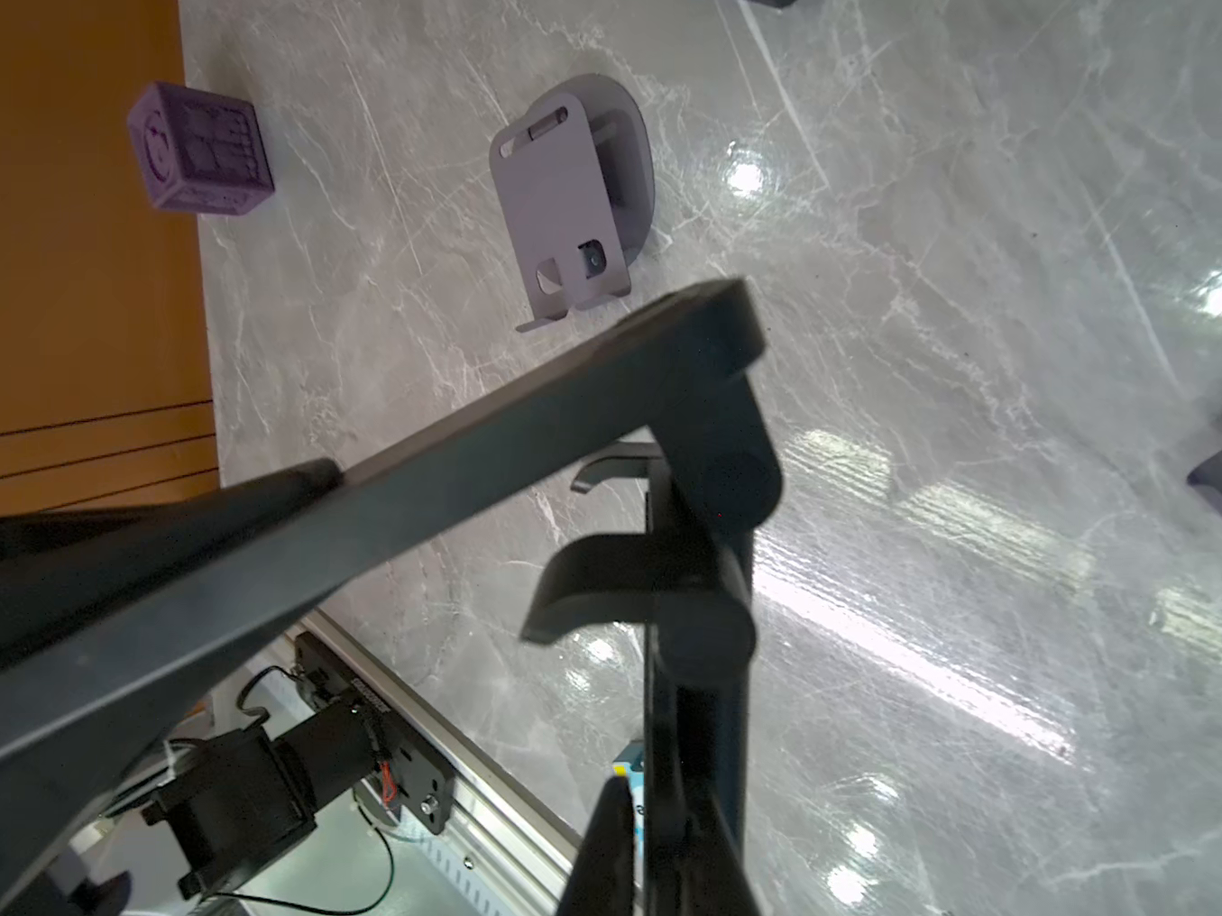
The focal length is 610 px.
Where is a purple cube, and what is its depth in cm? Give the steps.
Position in the image: (197, 131)
Opposite edges: (138, 164), (259, 133)
Apparent size = sqrt((259 - 138)**2 + (164 - 133)**2) = 125 px
Physical size ~ 7.9 cm
Depth = focal length * physical size / apparent size = 610 * 7.9 / 125 = 38.6 cm
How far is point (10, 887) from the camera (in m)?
0.078
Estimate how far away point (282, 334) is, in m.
0.455
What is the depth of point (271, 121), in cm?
40.2
